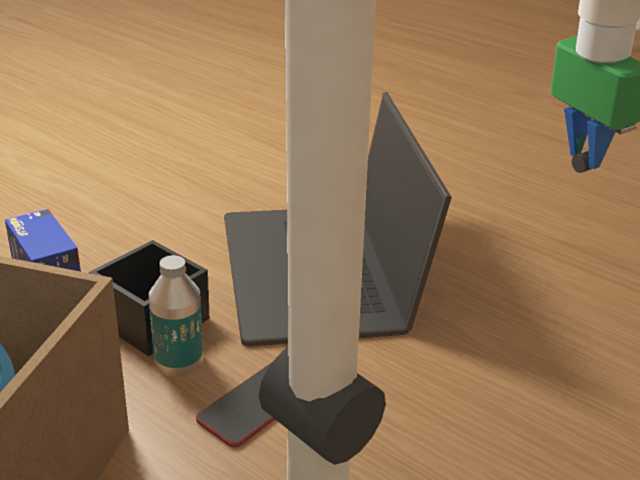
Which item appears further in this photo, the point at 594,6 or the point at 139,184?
the point at 139,184

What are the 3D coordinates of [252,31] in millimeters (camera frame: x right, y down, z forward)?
(-184, -568, 2257)

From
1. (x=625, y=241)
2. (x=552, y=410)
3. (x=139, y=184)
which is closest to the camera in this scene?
(x=552, y=410)

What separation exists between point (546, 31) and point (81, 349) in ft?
6.25

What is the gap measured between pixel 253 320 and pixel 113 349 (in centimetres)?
28.5

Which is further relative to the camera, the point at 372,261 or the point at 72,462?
the point at 372,261

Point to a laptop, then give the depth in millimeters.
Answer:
(388, 246), 1252 millimeters

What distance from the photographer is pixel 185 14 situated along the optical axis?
236.2 cm

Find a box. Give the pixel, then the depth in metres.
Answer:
(41, 241), 1.199 metres

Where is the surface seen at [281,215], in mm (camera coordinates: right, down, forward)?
(-65, -41, 1401)

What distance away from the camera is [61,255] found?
118.1cm

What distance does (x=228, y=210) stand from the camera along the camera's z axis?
1.43m

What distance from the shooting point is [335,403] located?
0.70m

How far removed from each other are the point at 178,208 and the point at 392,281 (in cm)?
42.5

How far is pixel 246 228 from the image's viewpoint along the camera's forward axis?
1.36m

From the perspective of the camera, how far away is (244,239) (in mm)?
1332

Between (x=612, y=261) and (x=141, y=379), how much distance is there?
2.528ft

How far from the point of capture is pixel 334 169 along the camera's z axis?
589 mm

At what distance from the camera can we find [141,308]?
1060 millimetres
